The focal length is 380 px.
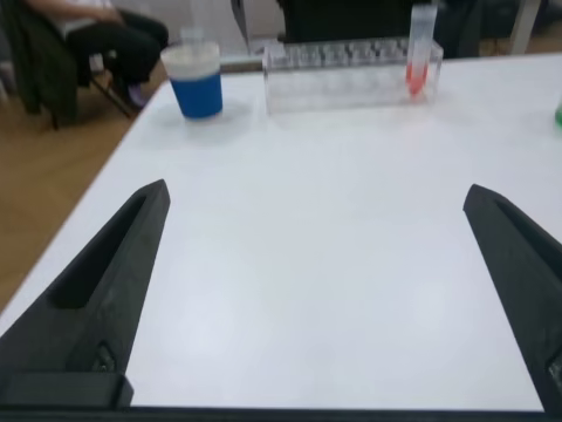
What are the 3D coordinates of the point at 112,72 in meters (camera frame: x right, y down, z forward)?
(-0.988, -0.816, 2.217)

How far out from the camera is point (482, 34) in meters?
2.91

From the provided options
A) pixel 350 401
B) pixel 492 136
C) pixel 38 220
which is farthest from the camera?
pixel 38 220

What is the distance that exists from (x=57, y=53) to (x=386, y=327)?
2300 millimetres

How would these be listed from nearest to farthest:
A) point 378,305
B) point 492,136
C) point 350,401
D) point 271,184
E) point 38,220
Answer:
point 350,401
point 378,305
point 271,184
point 492,136
point 38,220

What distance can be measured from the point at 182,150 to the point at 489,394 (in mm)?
404

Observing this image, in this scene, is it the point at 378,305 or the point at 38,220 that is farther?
the point at 38,220

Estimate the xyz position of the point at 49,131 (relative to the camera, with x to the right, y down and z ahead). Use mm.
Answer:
(-1370, -468, 2234)

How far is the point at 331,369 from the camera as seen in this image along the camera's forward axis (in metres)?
0.25

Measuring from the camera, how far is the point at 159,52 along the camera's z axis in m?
2.14

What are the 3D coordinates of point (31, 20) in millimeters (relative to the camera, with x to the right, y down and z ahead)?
(-1246, -949, 1873)

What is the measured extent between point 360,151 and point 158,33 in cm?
220.1

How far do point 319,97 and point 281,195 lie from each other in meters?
0.21

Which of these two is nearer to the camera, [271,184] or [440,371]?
[440,371]

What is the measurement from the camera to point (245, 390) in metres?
0.24

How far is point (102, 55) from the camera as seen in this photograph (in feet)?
6.92

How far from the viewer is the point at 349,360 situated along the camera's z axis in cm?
25.1

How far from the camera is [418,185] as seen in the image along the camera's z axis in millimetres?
390

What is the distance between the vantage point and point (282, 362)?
0.830ft

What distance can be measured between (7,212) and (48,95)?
0.80 m

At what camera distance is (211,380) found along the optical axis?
248mm

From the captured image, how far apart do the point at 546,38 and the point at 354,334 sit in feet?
11.22
